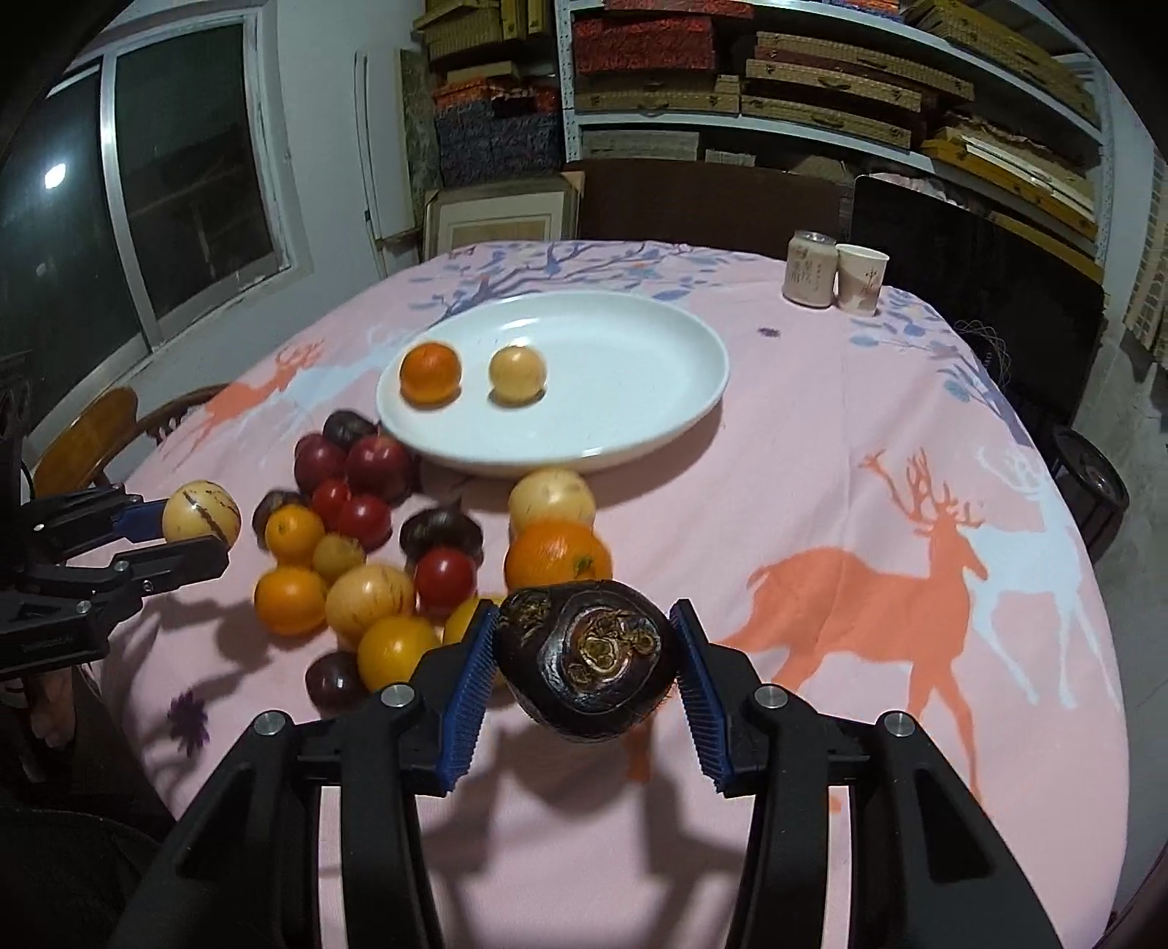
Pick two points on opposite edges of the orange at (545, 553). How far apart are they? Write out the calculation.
Real size ~ 4.2 cm
Opposite edges: (505, 558), (604, 546)
Size in the image = sqrt((604 - 505)**2 + (558 - 546)**2) = 100 px
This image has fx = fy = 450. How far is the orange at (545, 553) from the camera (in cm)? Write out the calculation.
Depth = focal length * real size / size in the image = 450 * 4.2 / 100 = 18.9 cm
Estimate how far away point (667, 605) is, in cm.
19.5
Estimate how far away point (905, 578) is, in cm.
19.4
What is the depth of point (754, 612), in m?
0.185
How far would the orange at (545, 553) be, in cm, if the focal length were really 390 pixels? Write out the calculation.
Depth = focal length * real size / size in the image = 390 * 4.2 / 100 = 16.4 cm
